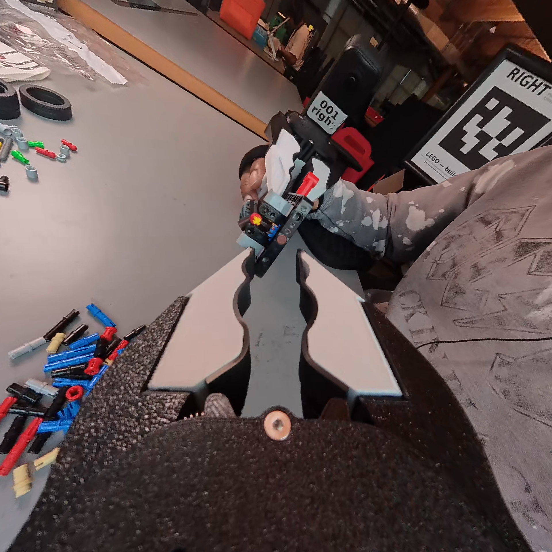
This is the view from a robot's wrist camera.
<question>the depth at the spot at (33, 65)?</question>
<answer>About 29.2 cm</answer>
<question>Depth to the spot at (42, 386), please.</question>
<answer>About 13.3 cm</answer>
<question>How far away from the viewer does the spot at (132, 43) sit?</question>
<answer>About 47.5 cm</answer>
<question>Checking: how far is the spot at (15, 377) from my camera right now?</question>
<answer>About 13.3 cm</answer>
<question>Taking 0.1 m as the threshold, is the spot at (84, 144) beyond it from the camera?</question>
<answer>Yes</answer>
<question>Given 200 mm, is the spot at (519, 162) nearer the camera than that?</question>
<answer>No</answer>
